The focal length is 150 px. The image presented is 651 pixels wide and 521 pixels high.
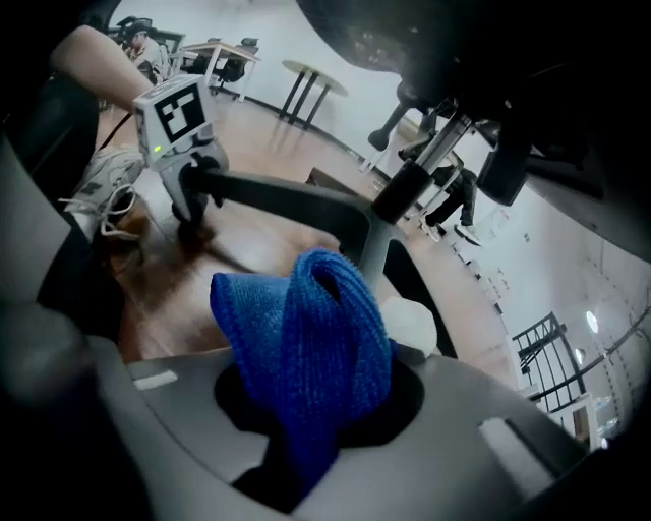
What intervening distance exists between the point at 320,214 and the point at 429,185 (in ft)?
0.525

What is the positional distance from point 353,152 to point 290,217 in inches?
100.25

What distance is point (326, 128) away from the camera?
201.7cm

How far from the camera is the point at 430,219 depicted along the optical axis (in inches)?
52.06

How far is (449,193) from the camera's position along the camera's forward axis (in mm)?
1048

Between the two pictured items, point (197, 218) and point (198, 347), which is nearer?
point (198, 347)

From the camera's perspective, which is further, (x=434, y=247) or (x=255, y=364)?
(x=434, y=247)

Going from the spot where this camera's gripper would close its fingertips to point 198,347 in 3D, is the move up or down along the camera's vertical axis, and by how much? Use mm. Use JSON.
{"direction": "down", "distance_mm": 59}

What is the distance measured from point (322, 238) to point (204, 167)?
0.990ft

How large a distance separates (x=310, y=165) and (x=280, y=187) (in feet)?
2.448

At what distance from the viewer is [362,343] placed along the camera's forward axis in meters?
0.060

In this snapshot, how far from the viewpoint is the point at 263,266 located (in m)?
0.264

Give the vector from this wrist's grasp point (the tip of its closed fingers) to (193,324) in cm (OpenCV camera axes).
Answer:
(-16.0, 3.5, 4.7)

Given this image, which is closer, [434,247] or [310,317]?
[310,317]

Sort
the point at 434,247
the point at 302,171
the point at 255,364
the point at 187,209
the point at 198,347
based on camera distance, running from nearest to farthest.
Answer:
the point at 255,364 → the point at 198,347 → the point at 187,209 → the point at 302,171 → the point at 434,247

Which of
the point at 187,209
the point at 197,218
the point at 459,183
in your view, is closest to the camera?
the point at 187,209

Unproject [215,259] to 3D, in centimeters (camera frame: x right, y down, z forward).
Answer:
(-17.8, 0.6, 22.3)

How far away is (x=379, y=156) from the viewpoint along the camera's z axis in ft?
6.841

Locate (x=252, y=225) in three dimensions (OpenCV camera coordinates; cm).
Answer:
(-15.2, -6.7, 31.2)

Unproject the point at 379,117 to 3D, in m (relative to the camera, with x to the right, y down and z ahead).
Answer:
(0.841, -2.063, 1.741)

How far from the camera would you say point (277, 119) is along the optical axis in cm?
149.4

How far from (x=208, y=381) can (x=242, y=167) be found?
1.913 feet

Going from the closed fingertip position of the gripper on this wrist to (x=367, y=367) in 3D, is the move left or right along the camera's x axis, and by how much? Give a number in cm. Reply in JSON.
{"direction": "right", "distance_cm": 2.6}

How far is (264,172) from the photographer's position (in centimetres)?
49.5

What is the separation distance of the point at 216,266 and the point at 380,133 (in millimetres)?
427

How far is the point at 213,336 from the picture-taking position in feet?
0.522

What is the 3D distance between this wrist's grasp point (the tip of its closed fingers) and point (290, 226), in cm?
30.2
